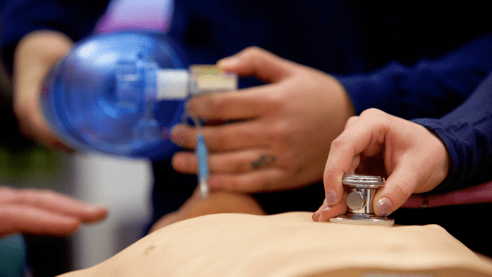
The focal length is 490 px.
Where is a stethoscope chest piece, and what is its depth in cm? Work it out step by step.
Position in the image: (361, 201)
Edge pixels: (361, 175), (363, 224)
Size in the image = sqrt((363 - 361)**2 + (224 - 175)**2) = 49 px
Physical size ~ 2.8 cm
Distance = focal length * physical size / size in the image = 490 * 2.8 / 49 = 28.0 cm
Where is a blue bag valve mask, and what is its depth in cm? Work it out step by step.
Position in the image: (127, 97)
Edge pixels: (42, 92), (235, 88)
Size in the image = sqrt((235 - 42)**2 + (92 - 88)**2) = 193 px
Physical size ~ 19.1 cm
Distance = focal length * physical size / size in the image = 490 * 19.1 / 193 = 48.5 cm
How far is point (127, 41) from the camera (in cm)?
48.0
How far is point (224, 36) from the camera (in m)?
0.569
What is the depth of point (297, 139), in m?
0.449
